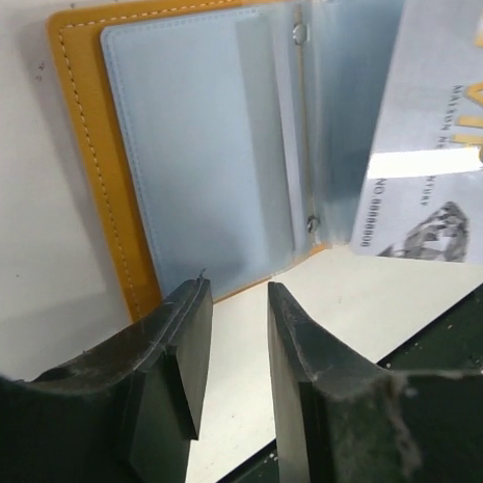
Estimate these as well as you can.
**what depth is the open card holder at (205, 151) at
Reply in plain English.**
147 millimeters or so.

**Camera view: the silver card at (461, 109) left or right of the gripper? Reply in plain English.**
right

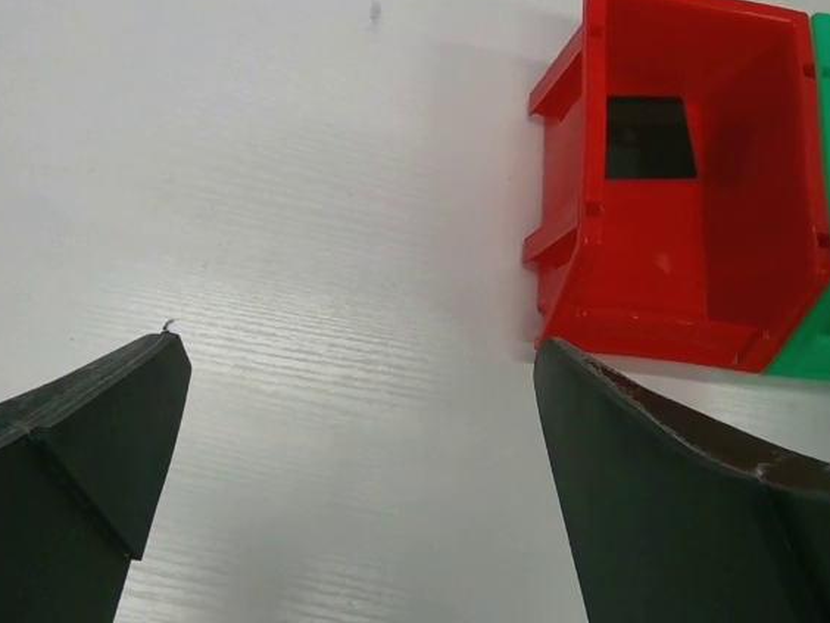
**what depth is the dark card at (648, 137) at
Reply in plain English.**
378 millimeters or so.

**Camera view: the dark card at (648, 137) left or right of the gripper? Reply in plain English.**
right

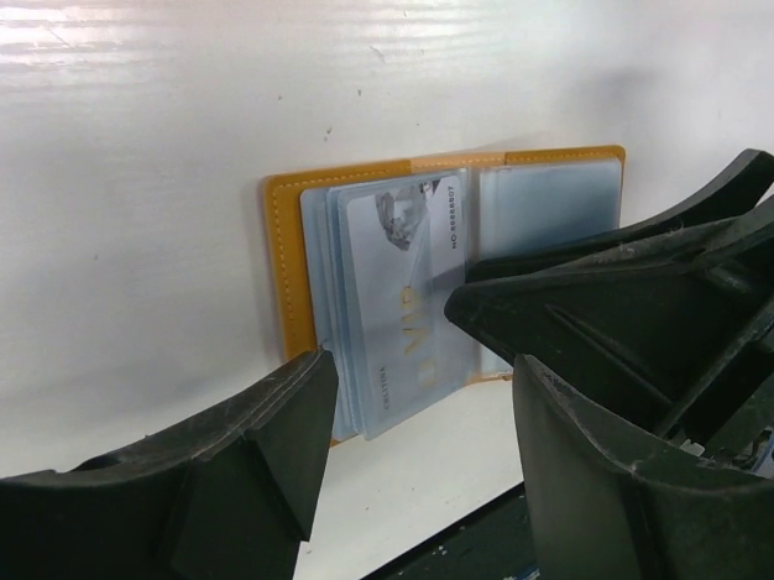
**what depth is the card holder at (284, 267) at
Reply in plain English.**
180 millimeters or so.

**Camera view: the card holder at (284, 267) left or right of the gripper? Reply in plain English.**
left

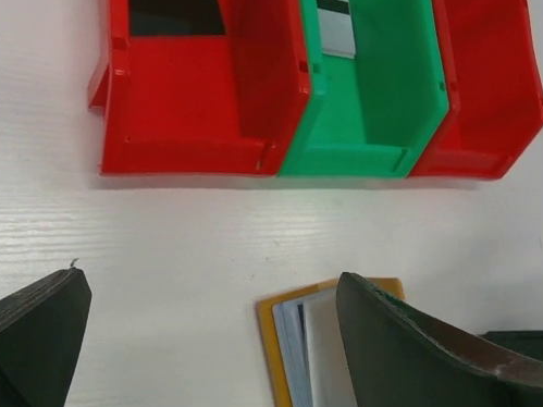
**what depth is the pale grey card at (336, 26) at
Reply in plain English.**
396 millimeters or so.

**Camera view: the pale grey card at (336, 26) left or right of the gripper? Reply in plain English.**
right

